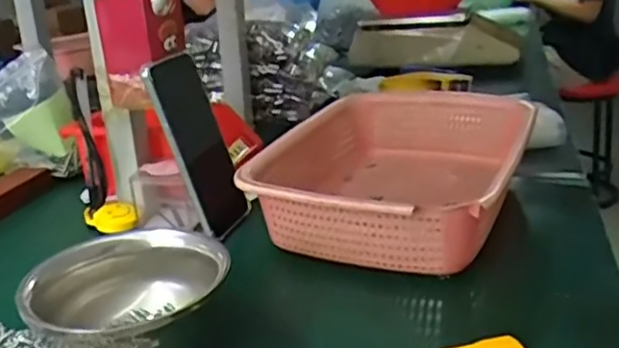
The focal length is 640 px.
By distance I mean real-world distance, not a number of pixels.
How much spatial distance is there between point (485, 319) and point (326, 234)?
135mm

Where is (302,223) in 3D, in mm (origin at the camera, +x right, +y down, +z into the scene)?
(-6, 39, 514)

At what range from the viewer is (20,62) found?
71.5 centimetres

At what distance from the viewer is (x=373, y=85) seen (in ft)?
3.376

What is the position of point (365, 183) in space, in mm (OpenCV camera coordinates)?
(59, 10, 677)

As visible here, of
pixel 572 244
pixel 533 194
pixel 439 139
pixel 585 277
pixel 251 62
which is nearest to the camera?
pixel 585 277

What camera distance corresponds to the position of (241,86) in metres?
0.903

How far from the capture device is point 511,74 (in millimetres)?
1252

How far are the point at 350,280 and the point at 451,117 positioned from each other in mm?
269

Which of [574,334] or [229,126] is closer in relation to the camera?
[574,334]

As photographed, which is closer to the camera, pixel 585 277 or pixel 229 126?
pixel 585 277

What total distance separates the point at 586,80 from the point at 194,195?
2.359 meters

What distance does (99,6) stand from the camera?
1.844 feet

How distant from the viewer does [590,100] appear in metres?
2.571

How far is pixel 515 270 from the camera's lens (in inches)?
19.64

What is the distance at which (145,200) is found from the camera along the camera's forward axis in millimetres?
649

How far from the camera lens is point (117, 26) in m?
0.561

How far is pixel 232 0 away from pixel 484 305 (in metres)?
0.541

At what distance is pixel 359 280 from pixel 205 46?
1.658 feet

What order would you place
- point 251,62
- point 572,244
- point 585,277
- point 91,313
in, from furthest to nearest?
1. point 251,62
2. point 572,244
3. point 585,277
4. point 91,313

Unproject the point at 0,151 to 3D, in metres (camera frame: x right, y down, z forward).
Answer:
(-0.355, -0.026, 0.741)

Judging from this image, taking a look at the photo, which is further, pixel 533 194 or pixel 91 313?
pixel 533 194

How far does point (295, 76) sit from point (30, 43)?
15.84 inches
